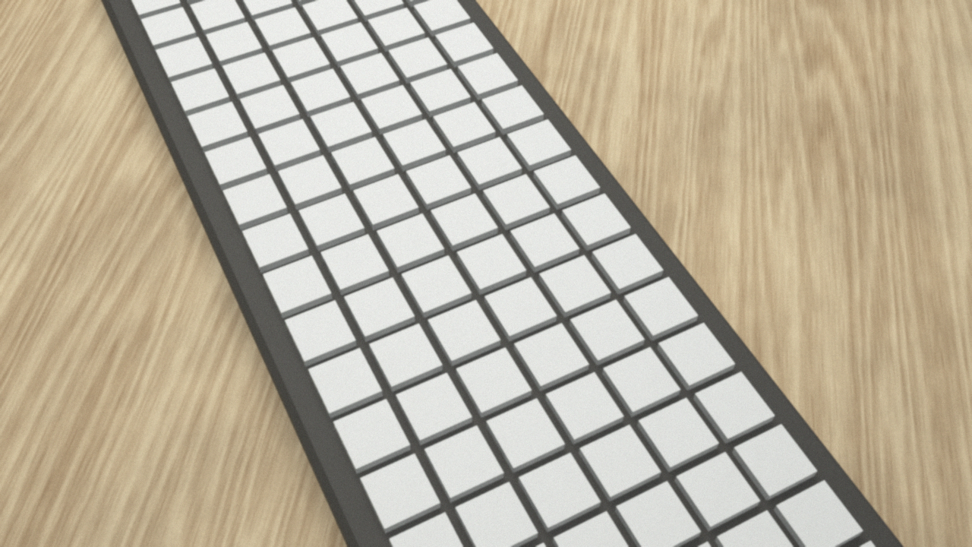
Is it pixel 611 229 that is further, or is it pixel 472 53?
pixel 472 53

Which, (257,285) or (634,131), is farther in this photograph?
(634,131)

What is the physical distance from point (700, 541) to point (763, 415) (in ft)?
0.14

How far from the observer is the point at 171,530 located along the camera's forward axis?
28.2 centimetres

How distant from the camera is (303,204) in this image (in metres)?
0.33

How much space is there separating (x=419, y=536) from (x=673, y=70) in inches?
8.52

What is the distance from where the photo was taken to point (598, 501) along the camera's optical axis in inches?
10.66

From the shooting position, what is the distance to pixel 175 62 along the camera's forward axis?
1.212 ft

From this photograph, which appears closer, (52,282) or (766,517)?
(766,517)

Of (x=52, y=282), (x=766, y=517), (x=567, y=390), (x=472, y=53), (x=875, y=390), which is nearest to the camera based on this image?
(x=766, y=517)

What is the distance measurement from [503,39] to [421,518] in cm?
19.1

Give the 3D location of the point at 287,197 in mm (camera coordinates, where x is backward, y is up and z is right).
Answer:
(-336, 25, -65)

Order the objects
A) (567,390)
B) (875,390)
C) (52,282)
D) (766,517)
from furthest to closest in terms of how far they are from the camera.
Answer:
(52,282)
(875,390)
(567,390)
(766,517)

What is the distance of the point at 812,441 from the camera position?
285 mm

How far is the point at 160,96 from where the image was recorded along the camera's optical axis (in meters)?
0.36

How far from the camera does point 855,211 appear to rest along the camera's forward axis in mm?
354

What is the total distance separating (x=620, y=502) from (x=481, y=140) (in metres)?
0.14

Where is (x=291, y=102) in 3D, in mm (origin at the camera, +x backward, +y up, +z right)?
(-358, 60, -68)

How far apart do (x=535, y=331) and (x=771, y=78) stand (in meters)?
0.16

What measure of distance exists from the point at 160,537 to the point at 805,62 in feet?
0.95

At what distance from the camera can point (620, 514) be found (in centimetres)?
27.0

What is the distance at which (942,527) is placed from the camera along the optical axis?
0.29 meters

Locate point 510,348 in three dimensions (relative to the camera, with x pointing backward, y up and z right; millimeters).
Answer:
(-302, -22, 7)
